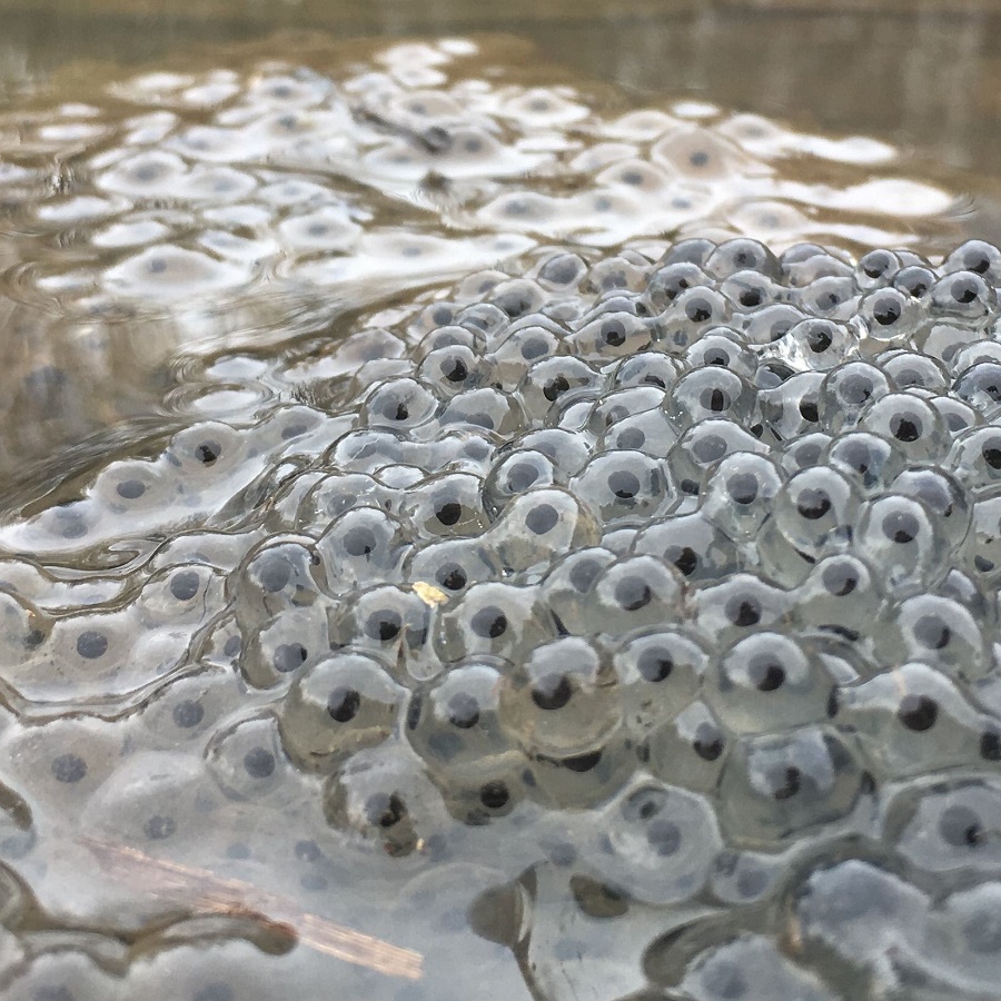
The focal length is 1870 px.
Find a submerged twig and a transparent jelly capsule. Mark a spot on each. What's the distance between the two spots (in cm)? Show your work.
Submerged twig: pixel (258, 905), depth ≈ 9.9 cm
Transparent jelly capsule: pixel (969, 824), depth ≈ 9.4 cm
Gap across the image ≈ 3.7 cm
Depth gap = 9.9 − 9.4 = 0.5 cm
Straight-line distance = √(gap across the image² + depth gap²) = √(3.7² + 0.5²) = 3.7 cm
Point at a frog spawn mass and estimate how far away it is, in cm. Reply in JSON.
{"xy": [377, 176], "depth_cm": 18.7}
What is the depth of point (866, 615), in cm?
10.4
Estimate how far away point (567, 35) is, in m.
0.219
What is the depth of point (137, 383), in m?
0.153
